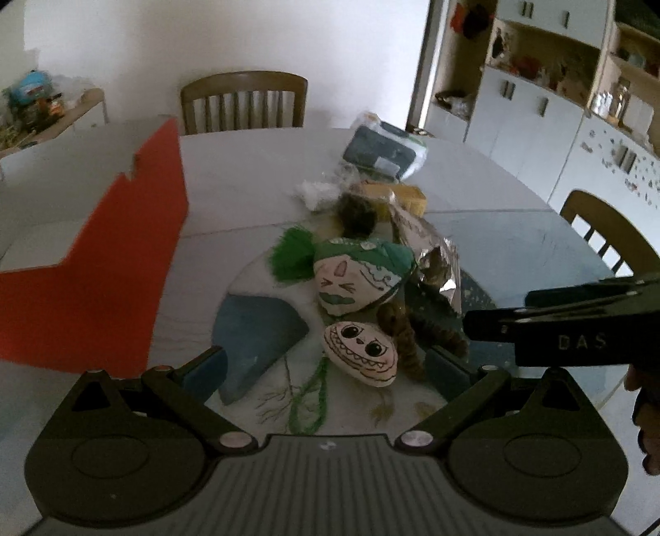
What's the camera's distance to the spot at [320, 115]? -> Approx. 1139 millimetres.
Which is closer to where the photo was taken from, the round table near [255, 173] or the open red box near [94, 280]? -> The open red box.
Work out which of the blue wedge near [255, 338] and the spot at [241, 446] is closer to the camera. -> The spot at [241, 446].
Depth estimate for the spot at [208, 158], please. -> Approx. 402 millimetres.
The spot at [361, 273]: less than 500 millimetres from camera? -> Yes.
